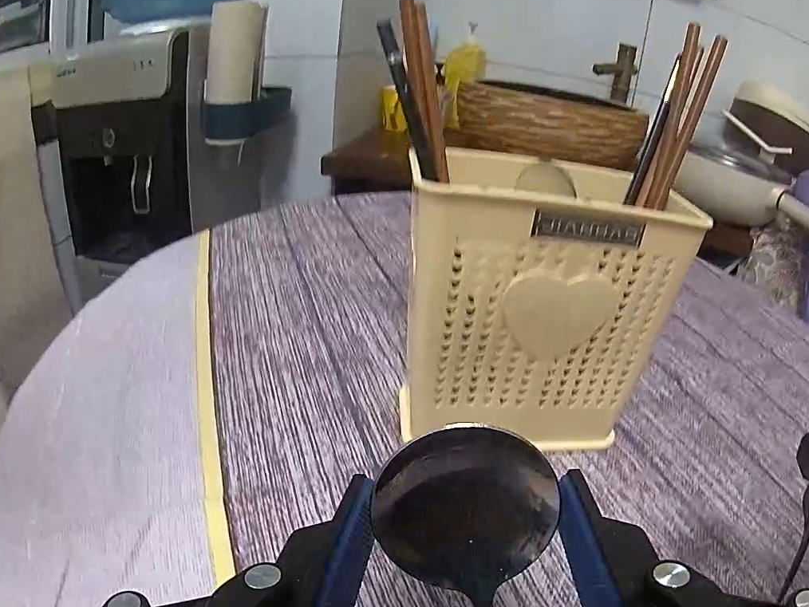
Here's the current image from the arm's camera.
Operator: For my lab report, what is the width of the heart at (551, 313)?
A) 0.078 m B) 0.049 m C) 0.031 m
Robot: B)
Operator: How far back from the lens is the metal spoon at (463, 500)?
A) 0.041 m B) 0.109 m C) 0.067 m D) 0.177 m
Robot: B)
